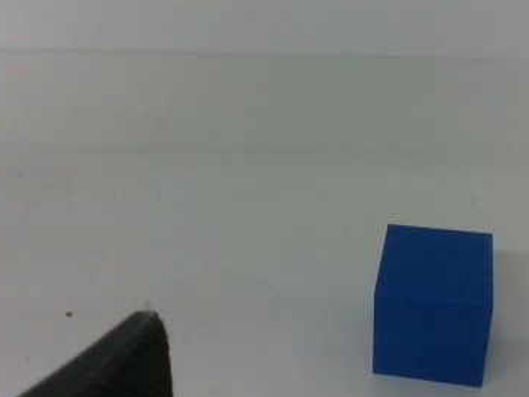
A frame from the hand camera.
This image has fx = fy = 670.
Estimate the width of the blue cube located at (434, 281): is it above 3.6 inches?
(1) Yes
(2) No

(2)

To place the blue cube located at (434, 281) at the horizontal centre of the image, should we move it left or right?
(1) left
(2) right

(1)

